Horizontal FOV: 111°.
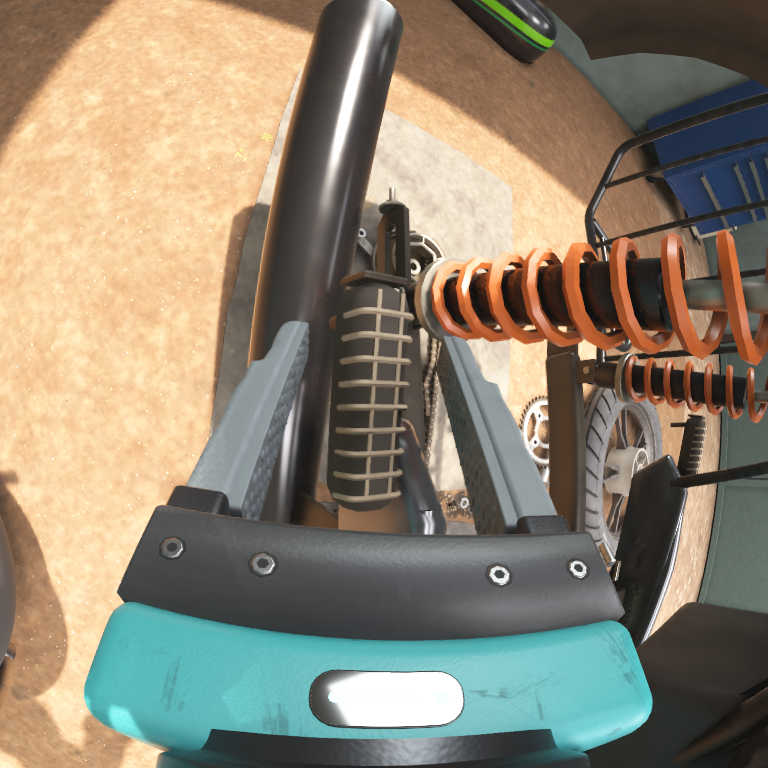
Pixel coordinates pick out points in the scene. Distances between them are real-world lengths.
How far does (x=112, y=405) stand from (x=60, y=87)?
0.584 m

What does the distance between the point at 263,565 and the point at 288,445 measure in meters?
0.258

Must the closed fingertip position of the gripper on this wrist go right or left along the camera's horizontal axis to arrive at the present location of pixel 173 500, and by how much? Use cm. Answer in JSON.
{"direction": "left", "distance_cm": 3.8}

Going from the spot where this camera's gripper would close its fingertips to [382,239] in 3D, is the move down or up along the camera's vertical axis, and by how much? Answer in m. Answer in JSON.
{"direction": "up", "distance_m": 0.116}

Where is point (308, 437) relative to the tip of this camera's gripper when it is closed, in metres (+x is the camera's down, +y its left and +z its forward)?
(0.059, 0.056, 0.145)

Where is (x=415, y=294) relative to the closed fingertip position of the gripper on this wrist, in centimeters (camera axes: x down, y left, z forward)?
(-3.9, -2.3, 7.0)

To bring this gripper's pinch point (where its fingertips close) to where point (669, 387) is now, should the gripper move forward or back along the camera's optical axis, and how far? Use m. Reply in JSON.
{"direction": "forward", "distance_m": 0.155}

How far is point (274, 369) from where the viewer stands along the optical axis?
12.3 centimetres

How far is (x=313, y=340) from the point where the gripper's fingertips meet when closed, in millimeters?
144

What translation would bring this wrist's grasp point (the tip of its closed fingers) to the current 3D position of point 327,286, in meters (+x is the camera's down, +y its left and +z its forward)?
(-0.060, 0.040, 0.134)

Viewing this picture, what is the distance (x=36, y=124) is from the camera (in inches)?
14.53

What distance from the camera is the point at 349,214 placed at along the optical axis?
11.96 inches

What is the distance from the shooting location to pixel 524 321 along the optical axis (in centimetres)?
19.2

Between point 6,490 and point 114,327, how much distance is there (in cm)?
29.0

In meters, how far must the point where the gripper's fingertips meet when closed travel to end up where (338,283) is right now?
0.160

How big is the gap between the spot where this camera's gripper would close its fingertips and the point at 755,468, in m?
0.410

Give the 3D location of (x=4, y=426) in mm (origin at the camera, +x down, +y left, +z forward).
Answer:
(58, 522, 364)

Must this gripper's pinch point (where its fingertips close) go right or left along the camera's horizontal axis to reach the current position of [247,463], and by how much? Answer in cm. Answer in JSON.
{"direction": "left", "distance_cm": 2.7}

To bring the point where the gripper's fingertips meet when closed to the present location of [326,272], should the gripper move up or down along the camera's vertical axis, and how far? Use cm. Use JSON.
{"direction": "up", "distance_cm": 7.1}

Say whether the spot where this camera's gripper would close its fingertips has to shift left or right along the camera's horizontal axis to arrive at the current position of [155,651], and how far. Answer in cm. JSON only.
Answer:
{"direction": "left", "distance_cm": 2.5}
